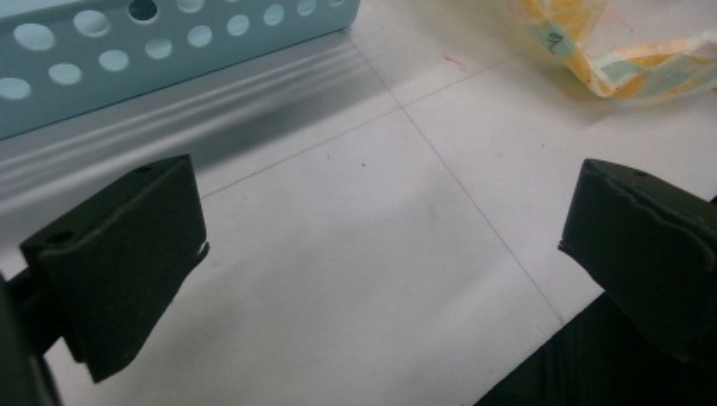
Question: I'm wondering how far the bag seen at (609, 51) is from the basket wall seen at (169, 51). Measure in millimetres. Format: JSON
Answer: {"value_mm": 213}

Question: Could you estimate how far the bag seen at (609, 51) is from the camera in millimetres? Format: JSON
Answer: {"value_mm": 194}

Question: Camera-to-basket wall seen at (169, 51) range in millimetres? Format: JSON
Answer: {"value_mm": 134}

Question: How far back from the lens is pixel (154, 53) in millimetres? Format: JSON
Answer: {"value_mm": 131}

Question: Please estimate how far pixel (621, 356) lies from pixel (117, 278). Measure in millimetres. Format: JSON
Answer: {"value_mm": 161}

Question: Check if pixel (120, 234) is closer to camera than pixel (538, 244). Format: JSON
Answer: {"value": true}

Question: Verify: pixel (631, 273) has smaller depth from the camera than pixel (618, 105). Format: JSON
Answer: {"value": true}

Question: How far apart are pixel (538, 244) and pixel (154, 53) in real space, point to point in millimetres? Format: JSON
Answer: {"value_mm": 163}

